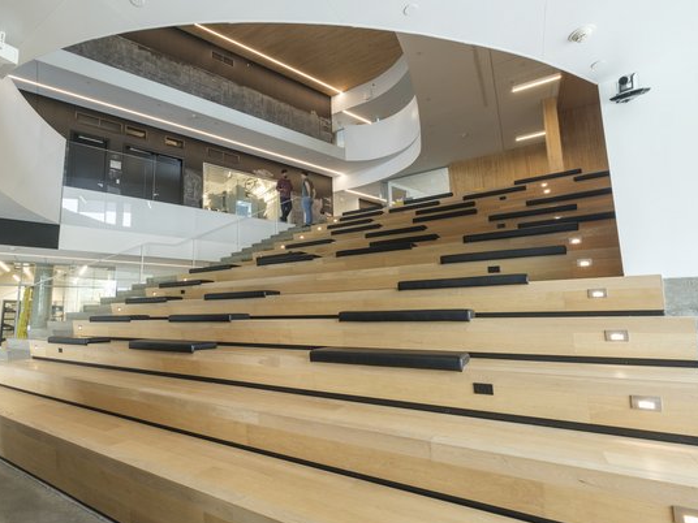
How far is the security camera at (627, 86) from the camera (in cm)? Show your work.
Edges: (613, 102), (647, 86)
True span ≈ 22.9 cm
Apparent span = √((647 − 613)² + (102 − 86)²) = 38 px
Focal length ≈ 390 px
Distance from the camera = focal length × true span / apparent span = 390 × 22.9 / 38 = 235.0 cm
